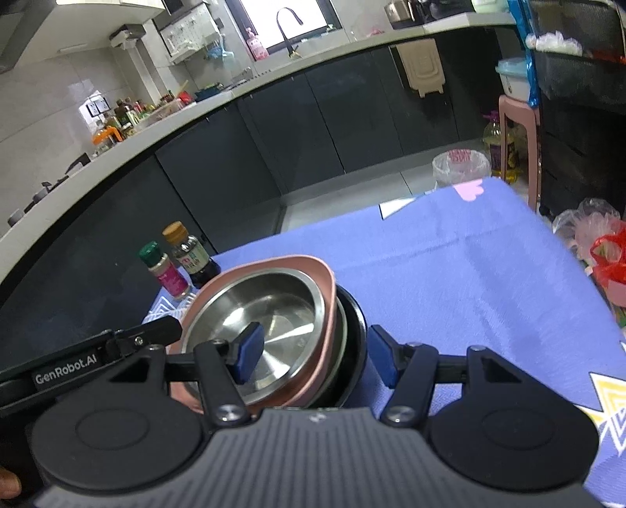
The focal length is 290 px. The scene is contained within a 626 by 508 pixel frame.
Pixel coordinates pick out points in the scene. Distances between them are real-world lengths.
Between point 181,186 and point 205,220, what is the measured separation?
0.136 metres

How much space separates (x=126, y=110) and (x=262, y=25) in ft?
3.657

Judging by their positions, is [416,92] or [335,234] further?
[416,92]

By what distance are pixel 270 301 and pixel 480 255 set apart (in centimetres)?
20.8

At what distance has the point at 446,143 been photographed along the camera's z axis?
4.453ft

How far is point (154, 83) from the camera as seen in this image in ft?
4.214

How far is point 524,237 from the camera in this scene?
0.250 meters

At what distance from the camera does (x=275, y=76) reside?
1191 mm

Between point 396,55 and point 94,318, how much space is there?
4.753 feet

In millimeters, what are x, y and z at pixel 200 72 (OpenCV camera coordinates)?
(-788, -1282, 1576)

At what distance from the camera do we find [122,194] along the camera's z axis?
0.547 m

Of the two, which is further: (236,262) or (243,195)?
(243,195)

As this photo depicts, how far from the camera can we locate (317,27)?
4.783ft

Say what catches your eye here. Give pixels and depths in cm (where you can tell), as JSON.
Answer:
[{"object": "steel bowl", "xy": [282, 312], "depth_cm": 21.2}, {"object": "black bowl", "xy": [356, 335]}, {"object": "pink plate", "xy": [324, 273], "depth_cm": 19.8}]

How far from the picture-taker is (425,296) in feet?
0.835

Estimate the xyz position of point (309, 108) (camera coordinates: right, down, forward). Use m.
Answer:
(-0.032, -0.750, 1.299)

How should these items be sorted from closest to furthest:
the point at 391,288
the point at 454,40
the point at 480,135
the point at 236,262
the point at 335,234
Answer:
the point at 391,288 → the point at 335,234 → the point at 236,262 → the point at 454,40 → the point at 480,135

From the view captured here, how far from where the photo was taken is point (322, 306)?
174 millimetres
